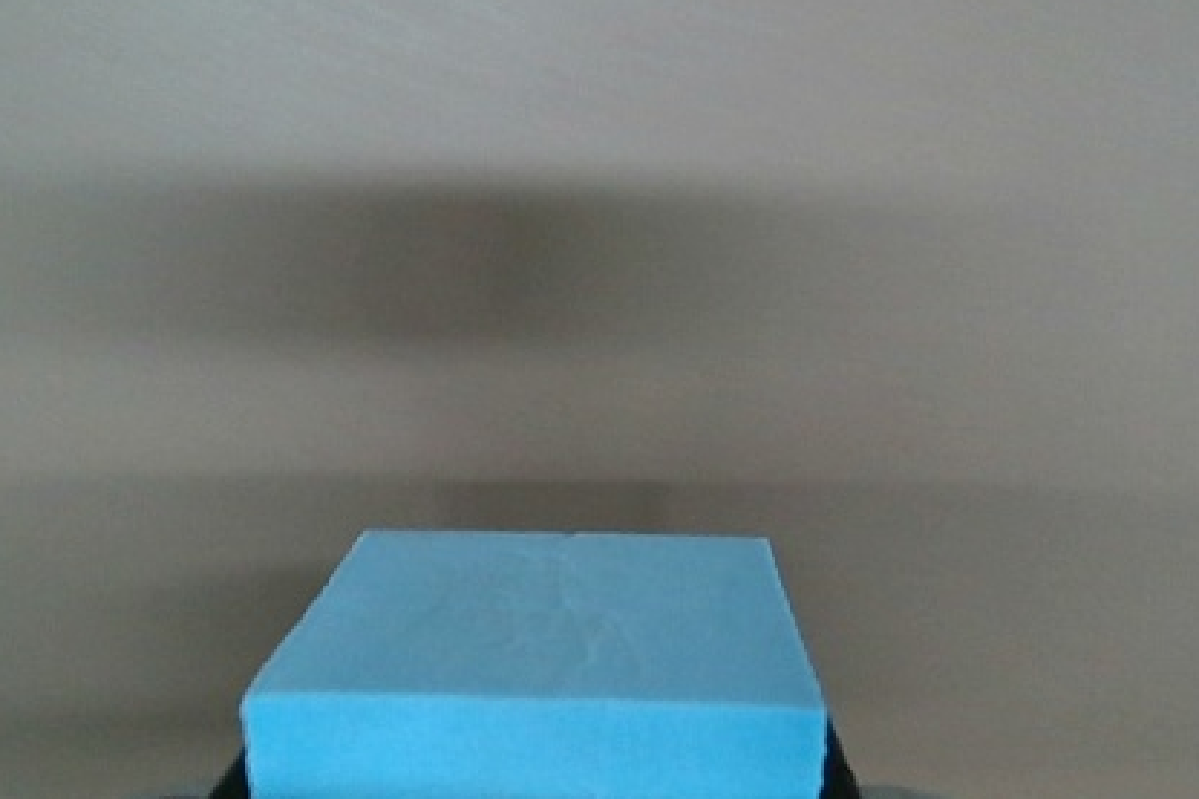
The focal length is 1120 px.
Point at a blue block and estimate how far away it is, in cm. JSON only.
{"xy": [537, 748], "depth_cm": 11.1}
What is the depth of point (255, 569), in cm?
19.9
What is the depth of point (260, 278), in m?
0.187
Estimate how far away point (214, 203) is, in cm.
18.3
